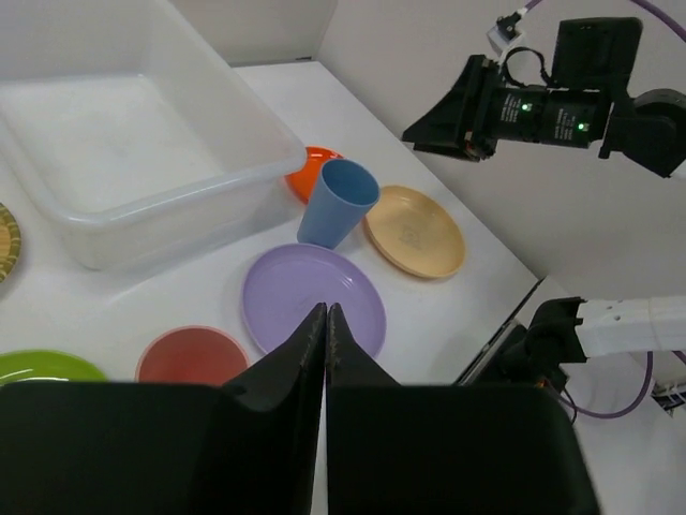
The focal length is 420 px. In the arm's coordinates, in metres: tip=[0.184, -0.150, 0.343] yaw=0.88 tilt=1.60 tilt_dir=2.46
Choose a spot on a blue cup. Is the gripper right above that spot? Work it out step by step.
Blue cup: pixel (337, 201)
Spot straight below the gripper: (189, 498)
Gap right in the picture ≈ 0.089 m
Gap up in the picture ≈ 0.321 m
Picture right, in the arm's axes = (cos(yaw), sin(yaw)) = (cos(0.88), sin(0.88)) = (0.637, 0.771)
Picture up, in the arm's axes = (-sin(yaw), cos(yaw)) = (-0.771, 0.637)
Move = gap right * picture right + gap up * picture up = 0.089 * (0.637, 0.771) + 0.321 * (-0.771, 0.637) = (-0.191, 0.273) m
Goal = tip + move = (0.184, -0.150) + (-0.191, 0.273) = (-0.007, 0.123) m
Length of the move = sqrt((-0.191)^2 + 0.273^2) = 0.333 m
Lined up (within 0.02 m)? 0.333 >= 0.02, so no
